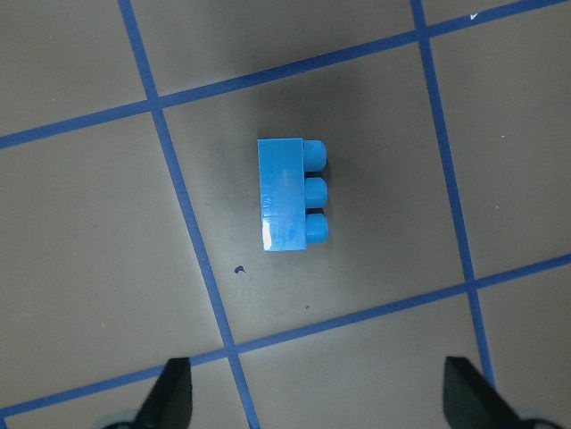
1. What side-to-side motion aligns the claw with the blue block, in metres? Tell me briefly.
Should be 0.015 m to the left.
2. What advance is still needed to bring the fingertips level with the blue block, in metres? Tell me briefly.
About 0.189 m, forward only.
3. Find the gripper-frame vertical offset from the pointing axis to the blue block. Give it in metres. Answer in a sentence.
Offset is 0.056 m up.
